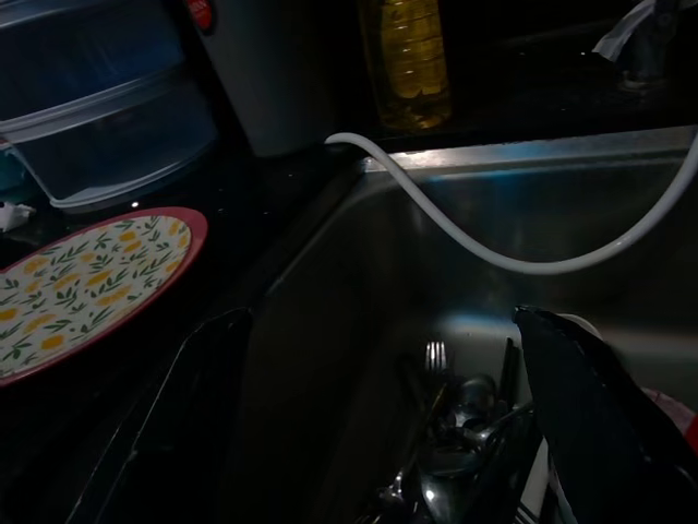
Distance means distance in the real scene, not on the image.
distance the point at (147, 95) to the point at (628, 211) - 484 mm.
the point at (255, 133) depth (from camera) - 478 mm.
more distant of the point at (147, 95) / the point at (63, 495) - The point at (147, 95).
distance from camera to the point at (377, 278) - 432 mm.
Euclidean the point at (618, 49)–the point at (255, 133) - 336 mm.
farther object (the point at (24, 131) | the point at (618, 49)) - The point at (24, 131).
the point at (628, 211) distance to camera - 350 mm.
